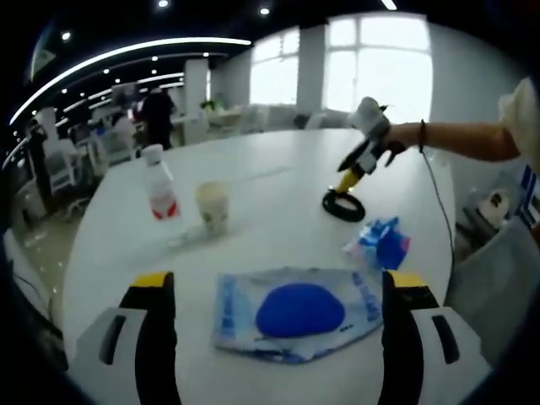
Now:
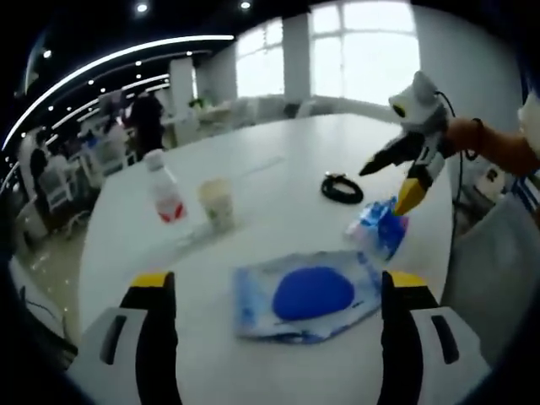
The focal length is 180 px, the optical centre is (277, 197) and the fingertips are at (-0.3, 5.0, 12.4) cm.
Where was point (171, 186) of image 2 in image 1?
[167, 183]
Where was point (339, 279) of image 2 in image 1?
[330, 299]
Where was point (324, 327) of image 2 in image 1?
[307, 348]
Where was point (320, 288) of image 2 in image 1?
[308, 306]
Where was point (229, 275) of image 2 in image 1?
[216, 282]
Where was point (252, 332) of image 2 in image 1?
[231, 344]
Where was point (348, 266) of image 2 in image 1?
[341, 286]
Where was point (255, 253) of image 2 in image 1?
[246, 262]
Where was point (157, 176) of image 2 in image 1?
[155, 172]
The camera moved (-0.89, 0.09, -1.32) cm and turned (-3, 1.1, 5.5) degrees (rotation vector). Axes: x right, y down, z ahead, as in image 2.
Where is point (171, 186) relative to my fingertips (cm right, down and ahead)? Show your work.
In image 1: (167, 183)
Lens distortion: too large to triangulate
Depth ≈ 24.1 cm
Right of the camera ≈ -16.2 cm
Down from the camera ≈ -1.8 cm
From the fingertips = (right, down, depth) − fingertips = (-16.2, -1.8, 24.1) − (-0.3, 5.0, 12.4) = (-15.9, -6.8, 11.7) cm
Between the fingers? no
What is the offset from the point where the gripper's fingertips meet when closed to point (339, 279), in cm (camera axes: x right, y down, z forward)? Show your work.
In image 1: (330, 299)
Lens distortion: too large to triangulate
Depth ≈ 22.3 cm
Right of the camera ≈ 8.8 cm
Down from the camera ≈ 11.5 cm
From the fingertips = (right, down, depth) − fingertips = (8.8, 11.5, 22.3) − (-0.3, 5.0, 12.4) = (9.1, 6.5, 9.9) cm
Between the fingers? no
